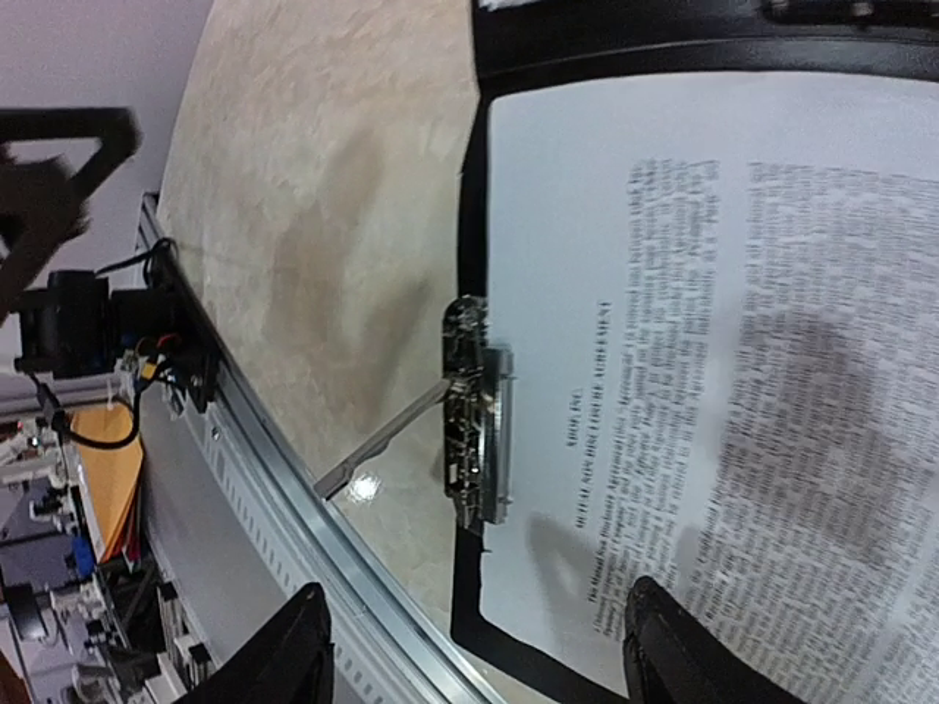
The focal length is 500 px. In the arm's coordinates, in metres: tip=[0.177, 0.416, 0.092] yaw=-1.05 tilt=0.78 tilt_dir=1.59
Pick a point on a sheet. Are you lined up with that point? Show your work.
Sheet: pixel (715, 241)
Spot straight below the gripper: (630, 497)
Offset right in the image ~ 0.024 m
Offset up in the image ~ 0.078 m
Image right, in the arm's axes = (cos(yaw), sin(yaw)) = (cos(-1.05), sin(-1.05)) = (0.498, -0.867)
Image up, in the arm's axes = (-sin(yaw), cos(yaw)) = (0.867, 0.498)
Move = offset right * image right + offset up * image up = 0.024 * (0.498, -0.867) + 0.078 * (0.867, 0.498) = (0.080, 0.018) m
New position = tip + move = (0.177, 0.416) + (0.080, 0.018) = (0.257, 0.434) m
Distance to move = sqrt(0.080**2 + 0.018**2) = 0.082 m
Lined up (within 0.02 m)? 0.082 >= 0.02, so no
